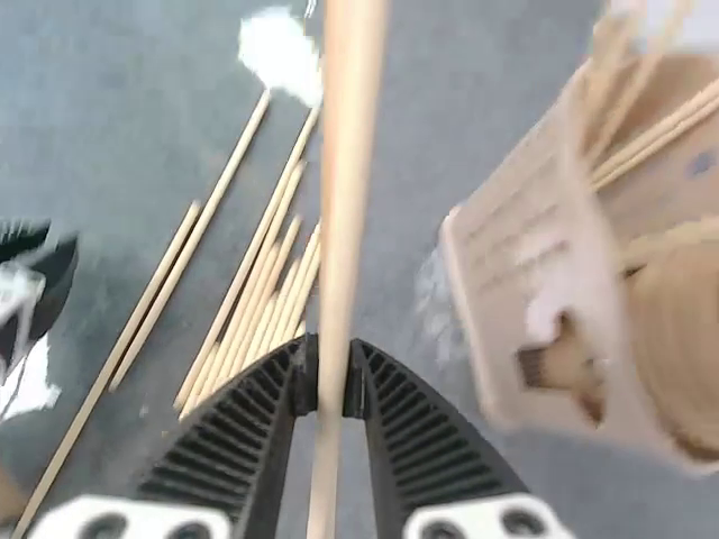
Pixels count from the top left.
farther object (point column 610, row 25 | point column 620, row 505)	point column 620, row 505
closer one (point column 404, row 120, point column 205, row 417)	point column 205, row 417
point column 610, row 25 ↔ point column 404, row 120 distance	20.1 cm
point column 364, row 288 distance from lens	33.1 cm
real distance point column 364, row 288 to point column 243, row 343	8.4 cm
